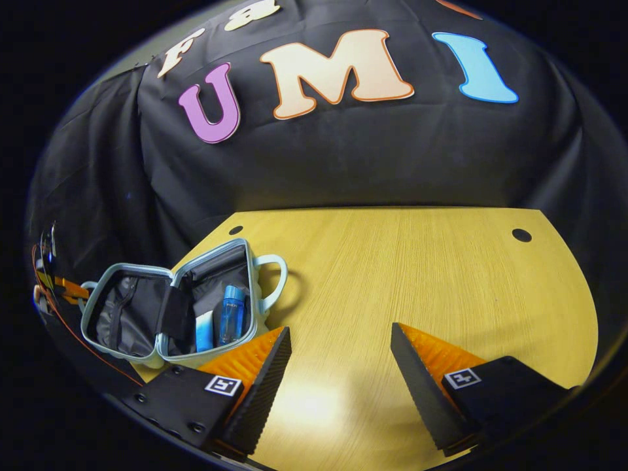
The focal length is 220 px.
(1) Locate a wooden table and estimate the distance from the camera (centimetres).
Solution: (x=409, y=275), 38.3 centimetres
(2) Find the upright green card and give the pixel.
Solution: No upright green card visible.
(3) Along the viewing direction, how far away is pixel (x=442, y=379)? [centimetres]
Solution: About 6.1 centimetres.
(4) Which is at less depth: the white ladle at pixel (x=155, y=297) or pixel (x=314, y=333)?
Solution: Not found.
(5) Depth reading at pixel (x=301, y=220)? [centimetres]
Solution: About 66.7 centimetres.
